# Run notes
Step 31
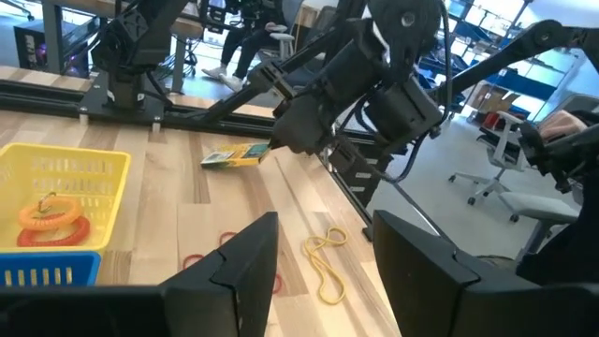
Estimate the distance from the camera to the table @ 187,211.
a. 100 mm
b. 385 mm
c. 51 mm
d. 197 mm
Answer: b
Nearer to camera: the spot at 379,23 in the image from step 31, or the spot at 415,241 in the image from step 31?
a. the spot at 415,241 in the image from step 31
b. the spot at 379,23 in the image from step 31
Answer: a
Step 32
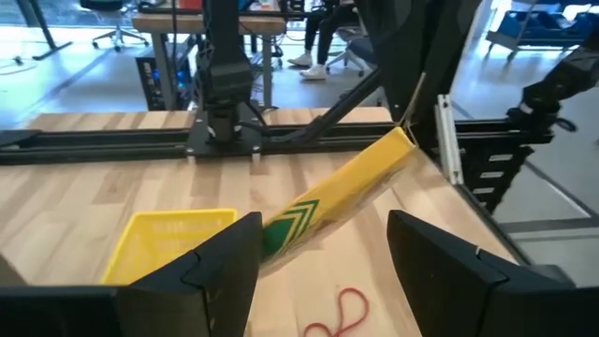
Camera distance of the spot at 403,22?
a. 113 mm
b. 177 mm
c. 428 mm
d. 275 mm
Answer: a
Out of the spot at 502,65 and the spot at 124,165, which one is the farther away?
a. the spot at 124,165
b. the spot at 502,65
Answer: b
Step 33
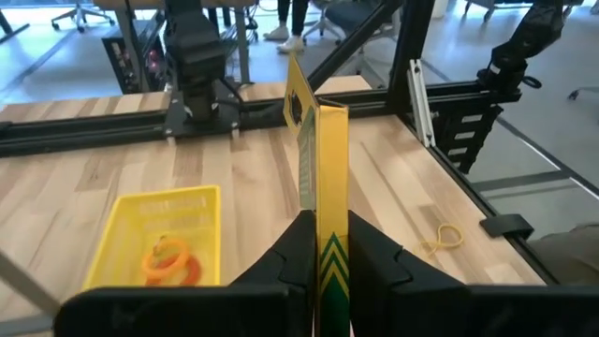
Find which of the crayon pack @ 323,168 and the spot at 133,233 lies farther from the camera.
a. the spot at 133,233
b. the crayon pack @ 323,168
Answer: a
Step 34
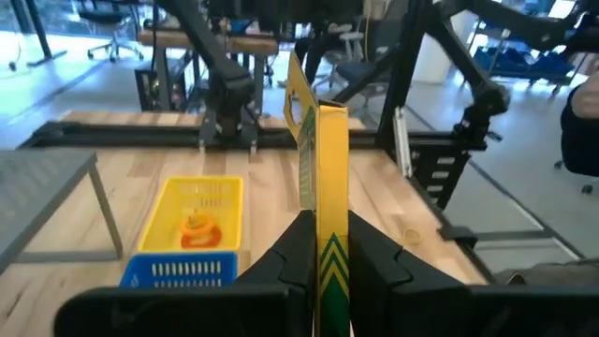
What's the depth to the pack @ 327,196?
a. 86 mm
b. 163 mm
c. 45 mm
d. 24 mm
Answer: a
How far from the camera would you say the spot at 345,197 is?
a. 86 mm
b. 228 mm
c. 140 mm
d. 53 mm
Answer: a
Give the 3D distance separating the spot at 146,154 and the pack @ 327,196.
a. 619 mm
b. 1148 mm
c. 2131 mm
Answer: a
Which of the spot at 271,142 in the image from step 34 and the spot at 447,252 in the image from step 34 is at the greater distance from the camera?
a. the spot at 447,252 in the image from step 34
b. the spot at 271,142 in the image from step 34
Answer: b
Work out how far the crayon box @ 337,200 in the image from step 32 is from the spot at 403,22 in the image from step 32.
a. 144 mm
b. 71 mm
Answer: b
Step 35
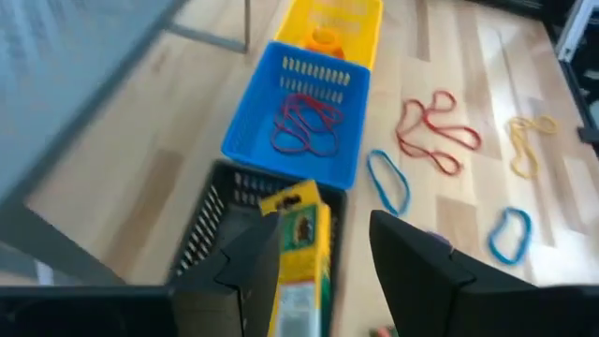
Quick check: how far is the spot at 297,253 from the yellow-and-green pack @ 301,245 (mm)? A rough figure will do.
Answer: 6 mm.
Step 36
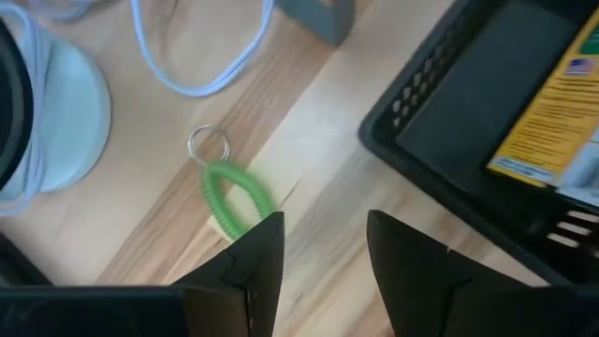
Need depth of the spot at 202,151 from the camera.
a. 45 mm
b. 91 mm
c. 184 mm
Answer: c
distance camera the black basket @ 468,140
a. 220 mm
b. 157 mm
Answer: b
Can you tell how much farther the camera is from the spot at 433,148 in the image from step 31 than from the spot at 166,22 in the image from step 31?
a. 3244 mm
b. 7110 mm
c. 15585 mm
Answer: a
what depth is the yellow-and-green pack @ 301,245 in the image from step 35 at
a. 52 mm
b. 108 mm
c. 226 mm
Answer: c
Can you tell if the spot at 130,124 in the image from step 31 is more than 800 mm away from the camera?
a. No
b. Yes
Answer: a
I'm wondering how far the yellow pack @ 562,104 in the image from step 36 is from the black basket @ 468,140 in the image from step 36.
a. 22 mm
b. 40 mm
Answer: b
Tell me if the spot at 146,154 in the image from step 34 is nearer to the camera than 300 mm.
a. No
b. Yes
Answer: a
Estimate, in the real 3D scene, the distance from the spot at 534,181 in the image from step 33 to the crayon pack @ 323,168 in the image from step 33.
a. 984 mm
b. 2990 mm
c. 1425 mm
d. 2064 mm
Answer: d
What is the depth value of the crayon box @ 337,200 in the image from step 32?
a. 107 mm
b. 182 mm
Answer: a
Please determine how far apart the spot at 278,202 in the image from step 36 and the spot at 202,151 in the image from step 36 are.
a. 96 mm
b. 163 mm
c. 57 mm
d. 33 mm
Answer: c
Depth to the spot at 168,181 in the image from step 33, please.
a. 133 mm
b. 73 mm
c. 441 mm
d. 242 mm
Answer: c
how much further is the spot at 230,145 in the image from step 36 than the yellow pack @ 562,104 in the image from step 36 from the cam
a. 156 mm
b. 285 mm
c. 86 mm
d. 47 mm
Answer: d
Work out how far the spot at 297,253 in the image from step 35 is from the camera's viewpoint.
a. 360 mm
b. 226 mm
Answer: b
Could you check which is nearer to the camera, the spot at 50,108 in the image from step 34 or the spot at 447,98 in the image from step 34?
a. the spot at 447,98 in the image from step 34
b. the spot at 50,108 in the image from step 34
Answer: b
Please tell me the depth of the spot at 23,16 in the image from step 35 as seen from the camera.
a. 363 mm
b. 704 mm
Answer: a
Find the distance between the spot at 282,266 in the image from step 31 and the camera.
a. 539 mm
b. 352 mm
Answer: b
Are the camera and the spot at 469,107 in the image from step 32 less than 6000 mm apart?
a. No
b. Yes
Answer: b
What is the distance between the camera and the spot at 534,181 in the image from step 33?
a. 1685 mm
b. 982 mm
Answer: a
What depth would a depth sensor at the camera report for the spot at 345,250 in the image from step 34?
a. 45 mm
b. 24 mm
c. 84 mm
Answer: c
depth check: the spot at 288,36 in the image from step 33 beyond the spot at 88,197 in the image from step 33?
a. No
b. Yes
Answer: b
